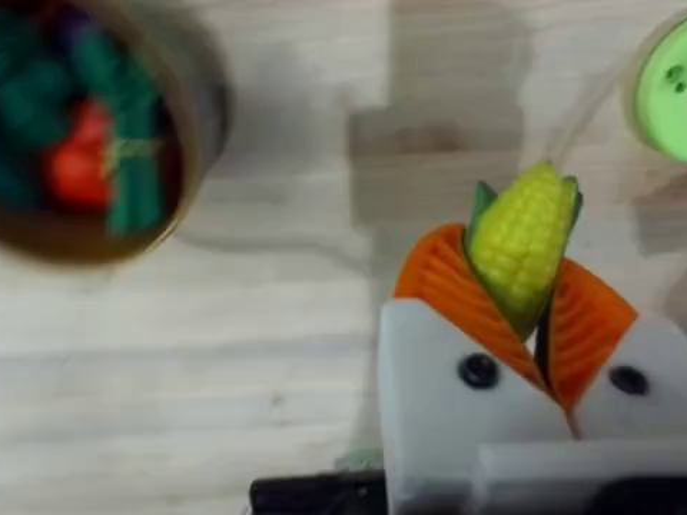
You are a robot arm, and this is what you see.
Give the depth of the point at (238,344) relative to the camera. 382 millimetres
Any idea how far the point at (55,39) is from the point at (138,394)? 245 millimetres
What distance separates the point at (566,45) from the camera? 319 millimetres
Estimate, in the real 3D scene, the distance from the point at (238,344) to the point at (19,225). 159 millimetres
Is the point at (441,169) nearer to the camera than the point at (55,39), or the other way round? The point at (55,39)
